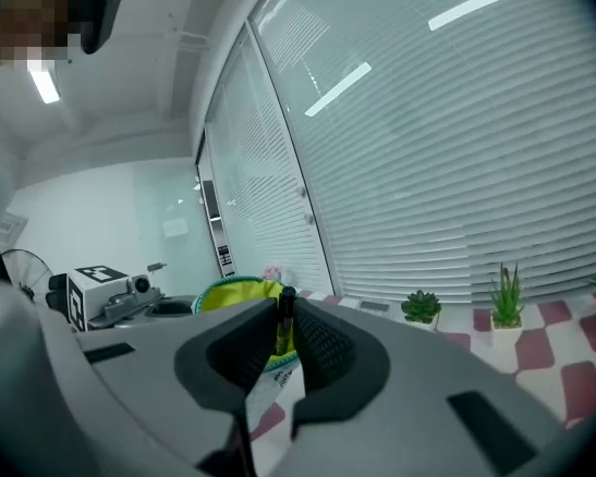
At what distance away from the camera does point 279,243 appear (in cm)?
76.0

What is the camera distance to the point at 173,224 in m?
1.742

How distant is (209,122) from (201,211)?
1191 millimetres

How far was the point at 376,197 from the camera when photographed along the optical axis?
388 mm

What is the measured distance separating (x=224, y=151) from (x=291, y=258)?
0.921m

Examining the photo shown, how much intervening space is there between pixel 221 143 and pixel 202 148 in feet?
3.127

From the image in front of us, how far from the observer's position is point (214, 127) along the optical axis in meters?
1.123

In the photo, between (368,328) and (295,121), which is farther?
(295,121)

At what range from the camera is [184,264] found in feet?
5.917

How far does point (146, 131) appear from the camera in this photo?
1519mm

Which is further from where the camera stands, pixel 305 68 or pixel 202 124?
pixel 202 124

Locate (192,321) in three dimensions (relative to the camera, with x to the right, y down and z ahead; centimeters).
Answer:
(-4.9, 4.1, 6.6)

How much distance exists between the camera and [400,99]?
257 millimetres

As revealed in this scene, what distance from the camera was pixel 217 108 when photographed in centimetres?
101.6

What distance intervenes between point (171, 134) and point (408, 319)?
121.91 inches

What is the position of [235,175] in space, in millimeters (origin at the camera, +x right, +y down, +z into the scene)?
(-396, -396, 955)

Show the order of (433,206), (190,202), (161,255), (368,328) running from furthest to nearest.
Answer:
1. (190,202)
2. (161,255)
3. (433,206)
4. (368,328)

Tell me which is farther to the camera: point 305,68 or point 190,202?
point 190,202

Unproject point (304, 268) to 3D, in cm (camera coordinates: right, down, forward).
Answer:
(2.7, 12.2, 66.5)

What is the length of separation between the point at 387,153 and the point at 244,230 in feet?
2.999

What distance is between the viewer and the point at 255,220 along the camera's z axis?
2.897 feet

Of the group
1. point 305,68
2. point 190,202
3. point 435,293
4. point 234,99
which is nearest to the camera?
point 435,293

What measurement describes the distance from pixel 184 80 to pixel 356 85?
2.595 meters
